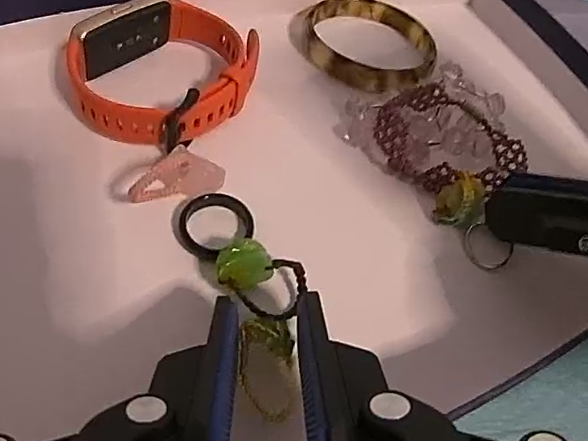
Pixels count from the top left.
Placing ten identical items end to end, which would make the longer row: ten of the orange watch or the green bead @ <241, 264>?
The orange watch.
If the robot grabbed the green bead @ <241, 264> when it meant to grab the orange watch, did it err to the right or left?
Right.
Going left to right through the image, is the green bead @ <241, 264> the first of the green bead @ <241, 264> and the orange watch you would count?
No.
Answer false or true: the green bead @ <241, 264> would be the shorter one if set beside the orange watch.
True.
